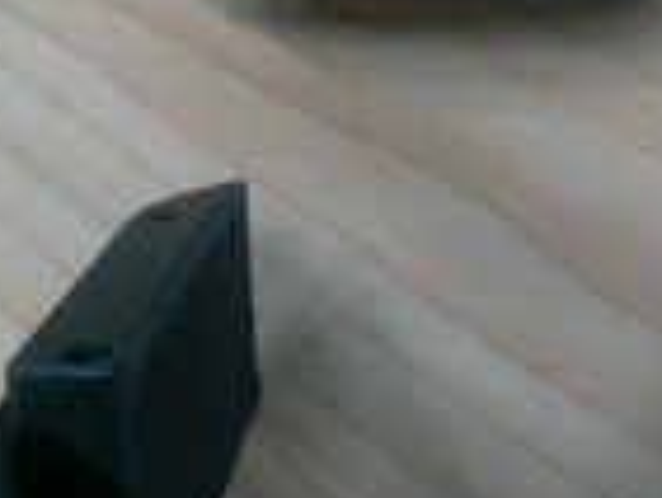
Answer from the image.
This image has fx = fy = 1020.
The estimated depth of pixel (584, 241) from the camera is 11.4 cm.
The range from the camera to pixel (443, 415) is 10.7 cm.
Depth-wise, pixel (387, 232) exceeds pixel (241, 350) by 2.4 cm.
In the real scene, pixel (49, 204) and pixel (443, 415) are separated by 5.3 cm, point to point.
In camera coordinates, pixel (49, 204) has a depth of 12.3 cm.
